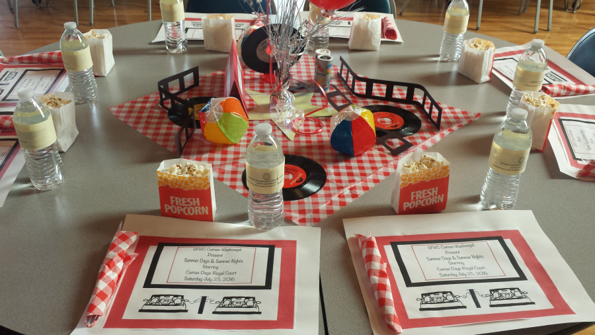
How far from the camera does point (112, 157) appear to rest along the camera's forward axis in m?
1.29

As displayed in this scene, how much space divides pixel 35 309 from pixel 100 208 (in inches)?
11.8

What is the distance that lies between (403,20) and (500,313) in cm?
172

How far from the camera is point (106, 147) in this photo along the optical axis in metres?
1.33

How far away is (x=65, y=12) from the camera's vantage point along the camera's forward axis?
4500 millimetres

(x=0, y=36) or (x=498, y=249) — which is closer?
(x=498, y=249)

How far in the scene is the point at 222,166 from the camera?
127cm

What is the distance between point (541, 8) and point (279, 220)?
4944 millimetres

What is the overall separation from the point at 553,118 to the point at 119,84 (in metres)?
1.42

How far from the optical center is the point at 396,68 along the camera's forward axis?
5.96ft

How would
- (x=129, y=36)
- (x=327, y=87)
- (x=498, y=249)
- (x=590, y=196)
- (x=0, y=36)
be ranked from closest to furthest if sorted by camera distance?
(x=498, y=249) → (x=590, y=196) → (x=327, y=87) → (x=129, y=36) → (x=0, y=36)

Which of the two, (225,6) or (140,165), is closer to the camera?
(140,165)

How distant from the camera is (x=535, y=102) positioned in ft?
4.36

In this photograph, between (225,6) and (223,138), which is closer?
(223,138)

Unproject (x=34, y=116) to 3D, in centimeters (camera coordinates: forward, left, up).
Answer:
(108, 60, 12)

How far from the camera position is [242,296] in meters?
0.88

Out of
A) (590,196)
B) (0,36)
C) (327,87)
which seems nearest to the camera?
(590,196)

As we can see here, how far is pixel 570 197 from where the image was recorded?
3.86 ft

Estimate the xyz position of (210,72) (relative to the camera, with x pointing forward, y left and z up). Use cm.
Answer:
(175, 32, 35)

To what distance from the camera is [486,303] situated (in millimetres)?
872

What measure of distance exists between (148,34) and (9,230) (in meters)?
1.24

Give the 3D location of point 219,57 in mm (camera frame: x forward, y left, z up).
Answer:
(1866, 309, 434)

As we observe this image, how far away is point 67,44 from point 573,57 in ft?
6.36
